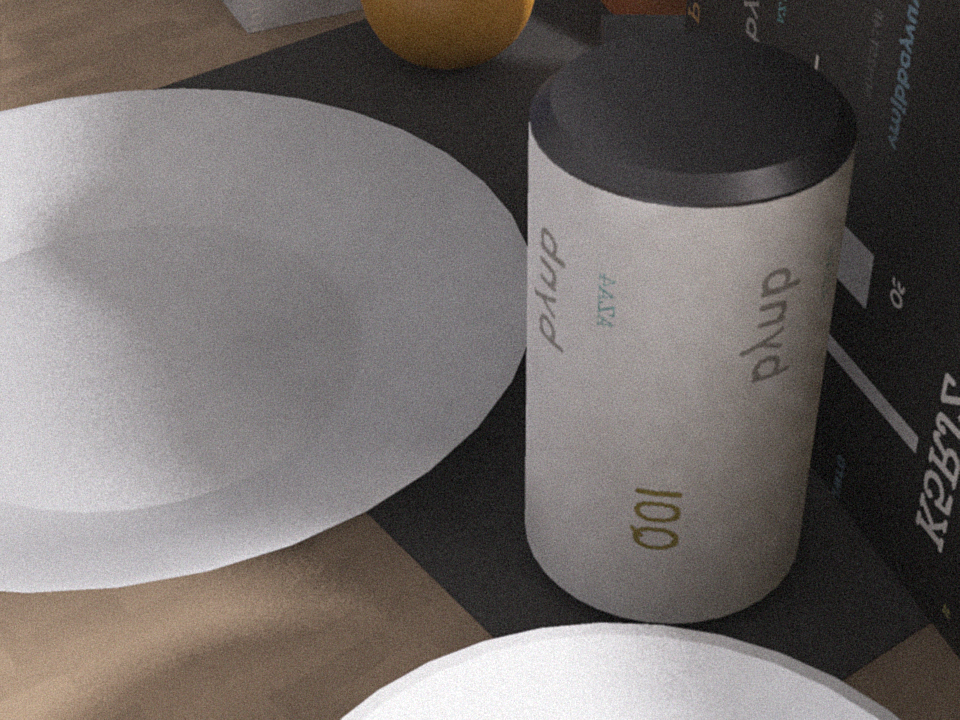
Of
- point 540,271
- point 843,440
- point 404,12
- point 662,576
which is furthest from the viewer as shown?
point 404,12

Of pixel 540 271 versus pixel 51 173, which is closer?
pixel 540 271

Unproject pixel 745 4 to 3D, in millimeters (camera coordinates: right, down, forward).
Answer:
(65, -87, 418)

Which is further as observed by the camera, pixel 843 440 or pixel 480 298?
pixel 480 298

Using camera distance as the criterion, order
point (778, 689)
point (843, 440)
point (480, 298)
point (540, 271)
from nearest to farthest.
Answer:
point (778, 689)
point (540, 271)
point (843, 440)
point (480, 298)

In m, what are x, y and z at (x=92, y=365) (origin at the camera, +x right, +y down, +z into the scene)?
(-0.106, 0.002, 0.469)

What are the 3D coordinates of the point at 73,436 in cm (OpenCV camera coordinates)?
(-10.6, 2.0, 44.6)

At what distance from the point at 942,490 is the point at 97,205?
276mm

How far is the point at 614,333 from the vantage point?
34.5 centimetres

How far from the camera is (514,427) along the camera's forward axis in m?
0.45

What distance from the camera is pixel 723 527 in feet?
1.23

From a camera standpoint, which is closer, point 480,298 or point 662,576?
point 662,576

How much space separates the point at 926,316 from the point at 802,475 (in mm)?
46

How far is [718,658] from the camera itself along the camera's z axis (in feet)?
1.07

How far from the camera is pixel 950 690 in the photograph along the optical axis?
0.38 metres

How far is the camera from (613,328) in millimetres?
344

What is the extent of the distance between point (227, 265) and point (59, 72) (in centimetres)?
15.0

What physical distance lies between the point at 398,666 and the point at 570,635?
73mm

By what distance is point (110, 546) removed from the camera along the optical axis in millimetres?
401

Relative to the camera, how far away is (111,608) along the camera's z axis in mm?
404

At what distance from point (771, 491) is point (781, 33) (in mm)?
110

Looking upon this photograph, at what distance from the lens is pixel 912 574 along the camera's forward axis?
399 mm

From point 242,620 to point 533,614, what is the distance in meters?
0.07
